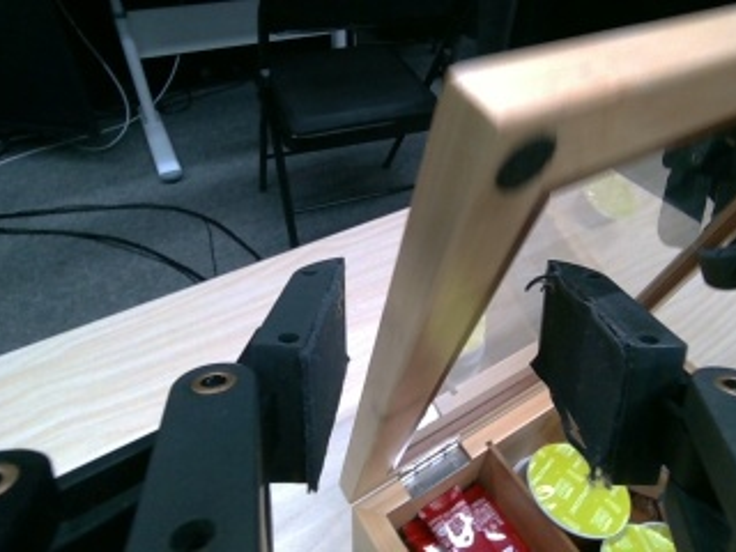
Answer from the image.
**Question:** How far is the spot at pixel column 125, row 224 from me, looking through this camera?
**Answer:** 1.48m.

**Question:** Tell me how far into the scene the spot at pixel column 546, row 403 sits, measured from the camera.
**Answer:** 0.28m.

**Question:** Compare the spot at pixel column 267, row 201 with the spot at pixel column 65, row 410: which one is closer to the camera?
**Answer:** The spot at pixel column 65, row 410.

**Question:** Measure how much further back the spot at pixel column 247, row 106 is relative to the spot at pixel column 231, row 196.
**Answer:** 0.44m.

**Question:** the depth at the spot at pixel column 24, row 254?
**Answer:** 1.38m.

